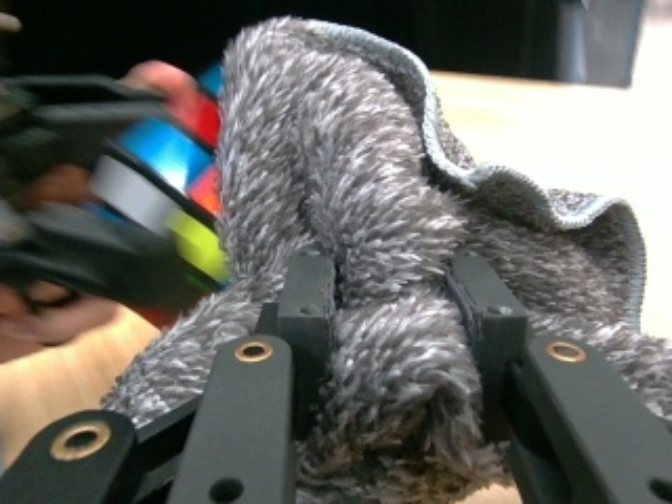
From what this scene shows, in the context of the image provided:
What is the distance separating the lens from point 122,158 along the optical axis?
109mm

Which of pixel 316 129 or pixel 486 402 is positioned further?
pixel 316 129

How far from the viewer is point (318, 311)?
7.6 centimetres

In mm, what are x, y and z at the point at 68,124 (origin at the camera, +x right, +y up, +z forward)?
(-94, 45, 162)

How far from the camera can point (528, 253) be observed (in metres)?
0.112

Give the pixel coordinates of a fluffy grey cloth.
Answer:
(374, 242)

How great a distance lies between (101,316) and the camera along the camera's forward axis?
208 mm

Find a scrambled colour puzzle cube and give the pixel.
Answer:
(169, 175)

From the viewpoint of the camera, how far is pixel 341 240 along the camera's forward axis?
0.303ft

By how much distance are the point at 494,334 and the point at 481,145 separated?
1.283 feet

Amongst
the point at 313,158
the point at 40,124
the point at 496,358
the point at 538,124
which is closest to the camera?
the point at 496,358

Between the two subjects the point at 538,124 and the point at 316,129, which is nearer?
the point at 316,129

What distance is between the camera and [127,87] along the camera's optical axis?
18.3cm

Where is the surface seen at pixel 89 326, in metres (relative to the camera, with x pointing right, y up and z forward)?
(-0.110, -0.033, 0.206)

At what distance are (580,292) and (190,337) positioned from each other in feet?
0.304

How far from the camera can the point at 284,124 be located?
0.107 m

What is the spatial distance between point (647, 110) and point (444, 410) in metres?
0.460

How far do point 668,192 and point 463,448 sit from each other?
32.8 centimetres

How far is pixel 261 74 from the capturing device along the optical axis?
4.65 inches
